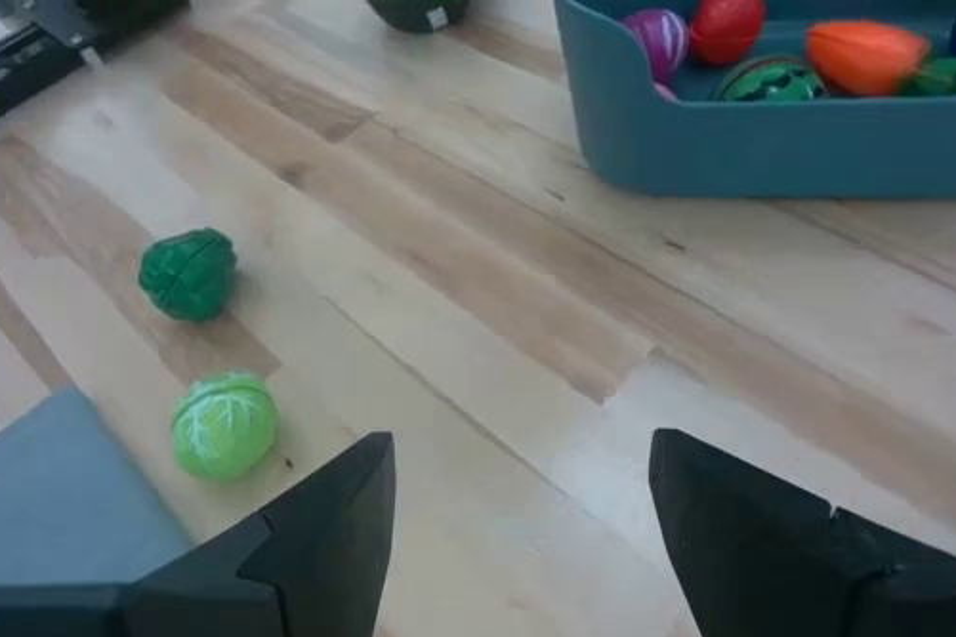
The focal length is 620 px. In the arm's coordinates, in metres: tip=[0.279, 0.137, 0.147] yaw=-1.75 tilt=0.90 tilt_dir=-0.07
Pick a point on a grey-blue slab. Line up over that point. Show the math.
Grey-blue slab: pixel (46, 513)
Going straight down, the gripper lands at: (547, 597)
Offset right in the image ≈ -0.237 m
Offset up in the image ≈ 0.040 m
Image right, in the arm's axes = (cos(yaw), sin(yaw)) = (cos(-1.75), sin(-1.75)) = (-0.178, -0.984)
Image up, in the arm's axes = (-sin(yaw), cos(yaw)) = (0.984, -0.178)
Move = offset right · image right + offset up · image up = -0.237 · (-0.178, -0.984) + 0.040 · (0.984, -0.178) = (0.082, 0.226) m
Target = tip + move = (0.279, 0.137) + (0.082, 0.226) = (0.361, 0.363) m
Distance to move = √(0.082² + 0.226²) = 0.240 m
Lined up before the move (within 0.02 m)? 0.240 ≥ 0.02, so no
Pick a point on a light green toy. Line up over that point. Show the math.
Light green toy: pixel (224, 426)
Going straight down, the gripper lands at: (547, 597)
Offset right in the image ≈ -0.139 m
Offset up in the image ≈ 0.070 m
Image right, in the arm's axes = (cos(yaw), sin(yaw)) = (cos(-1.75), sin(-1.75)) = (-0.178, -0.984)
Image up, in the arm's axes = (-sin(yaw), cos(yaw)) = (0.984, -0.178)
Move = offset right · image right + offset up · image up = -0.139 · (-0.178, -0.984) + 0.070 · (0.984, -0.178) = (0.094, 0.124) m
Target = tip + move = (0.279, 0.137) + (0.094, 0.124) = (0.373, 0.261) m
Distance to move = √(0.094² + 0.124²) = 0.156 m
Lined up before the move (within 0.02 m)? 0.156 ≥ 0.02, so no
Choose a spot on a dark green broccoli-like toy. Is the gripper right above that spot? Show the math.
Dark green broccoli-like toy: pixel (186, 277)
Going straight down, the gripper lands at: (547, 597)
Offset right in the image ≈ -0.184 m
Offset up in the image ≈ 0.163 m
Image right, in the arm's axes = (cos(yaw), sin(yaw)) = (cos(-1.75), sin(-1.75)) = (-0.178, -0.984)
Image up, in the arm's axes = (-sin(yaw), cos(yaw)) = (0.984, -0.178)
Move = offset right · image right + offset up · image up = -0.184 · (-0.178, -0.984) + 0.163 · (0.984, -0.178) = (0.193, 0.152) m
Target = tip + move = (0.279, 0.137) + (0.193, 0.152) = (0.472, 0.289) m
Distance to move = √(0.193² + 0.152²) = 0.246 m
Lined up (within 0.02 m)? 0.246 ≥ 0.02, so no
